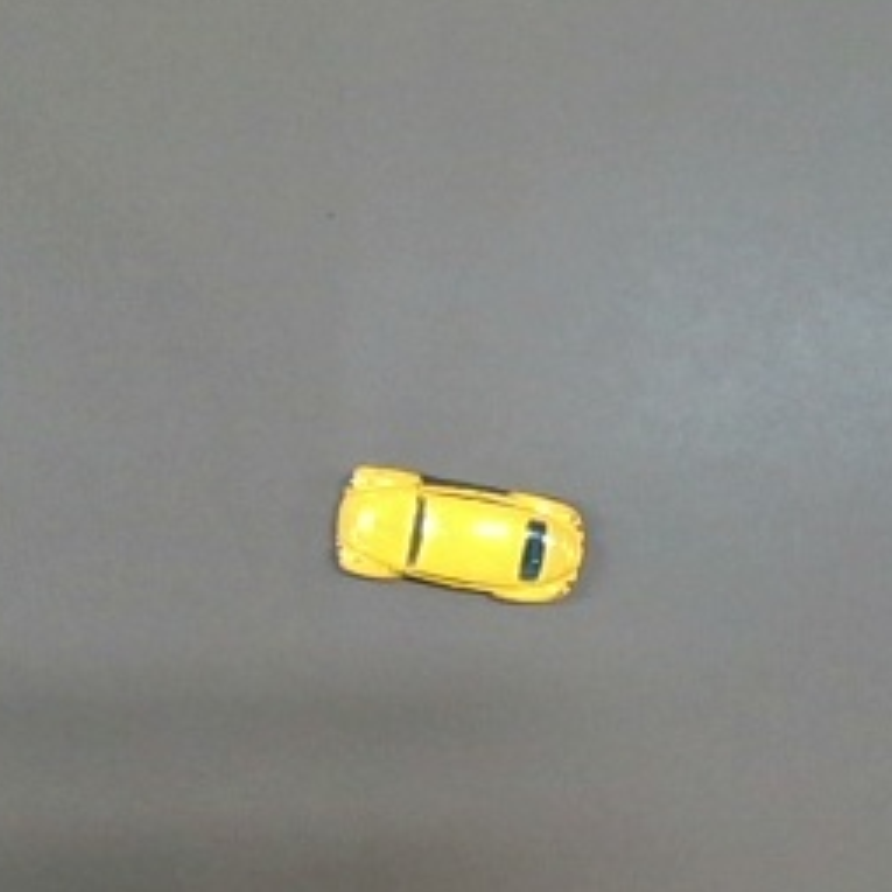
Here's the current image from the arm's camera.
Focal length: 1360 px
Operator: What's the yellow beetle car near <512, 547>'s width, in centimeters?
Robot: Approximately 4.4 cm.
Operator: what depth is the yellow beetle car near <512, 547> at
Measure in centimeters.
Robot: Somewhere near 56.7 cm.
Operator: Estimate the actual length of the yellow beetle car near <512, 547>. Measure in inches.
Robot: About 4.2 in.
